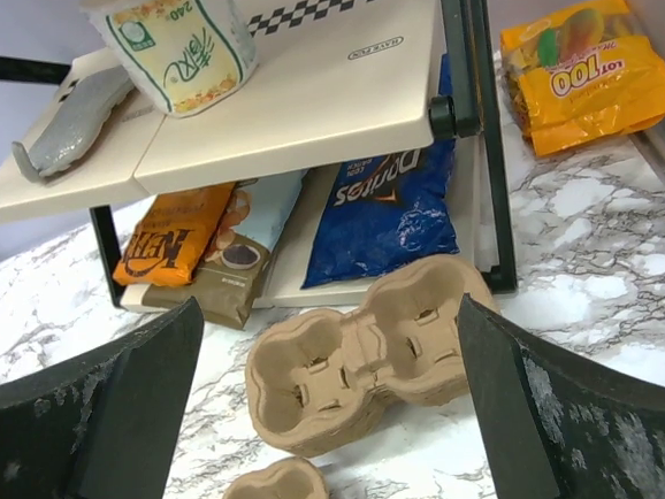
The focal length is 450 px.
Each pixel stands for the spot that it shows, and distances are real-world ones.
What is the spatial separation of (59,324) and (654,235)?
0.77 meters

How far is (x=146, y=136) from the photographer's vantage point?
38.1 centimetres

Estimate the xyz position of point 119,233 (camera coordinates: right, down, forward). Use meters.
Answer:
(-0.351, -0.025, 0.751)

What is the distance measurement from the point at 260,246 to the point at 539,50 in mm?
372

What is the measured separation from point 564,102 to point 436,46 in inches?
8.72

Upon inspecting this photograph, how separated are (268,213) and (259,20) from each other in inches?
7.67

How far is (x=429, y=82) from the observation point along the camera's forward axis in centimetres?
27.2

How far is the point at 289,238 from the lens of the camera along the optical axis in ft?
1.77

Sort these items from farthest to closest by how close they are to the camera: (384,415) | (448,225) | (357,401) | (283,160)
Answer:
(384,415)
(448,225)
(357,401)
(283,160)

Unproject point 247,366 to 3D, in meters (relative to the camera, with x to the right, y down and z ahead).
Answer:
(-0.073, 0.102, 0.395)

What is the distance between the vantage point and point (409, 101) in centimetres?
26.6

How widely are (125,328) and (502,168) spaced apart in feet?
1.70

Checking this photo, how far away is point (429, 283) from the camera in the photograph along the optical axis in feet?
1.25

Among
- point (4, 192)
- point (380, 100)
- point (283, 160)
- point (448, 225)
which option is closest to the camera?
point (380, 100)

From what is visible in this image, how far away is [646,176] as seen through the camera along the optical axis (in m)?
0.42

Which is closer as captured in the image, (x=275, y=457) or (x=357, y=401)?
(x=357, y=401)

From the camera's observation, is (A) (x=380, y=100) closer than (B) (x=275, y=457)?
Yes

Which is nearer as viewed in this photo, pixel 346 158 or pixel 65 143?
pixel 346 158

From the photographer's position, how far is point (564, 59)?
46.1cm

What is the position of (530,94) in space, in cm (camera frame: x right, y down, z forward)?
(20.6, -16.1, 46.1)

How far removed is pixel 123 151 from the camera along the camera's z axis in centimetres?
38.3

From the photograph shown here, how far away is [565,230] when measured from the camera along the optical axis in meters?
0.43

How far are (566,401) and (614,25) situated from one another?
526 millimetres
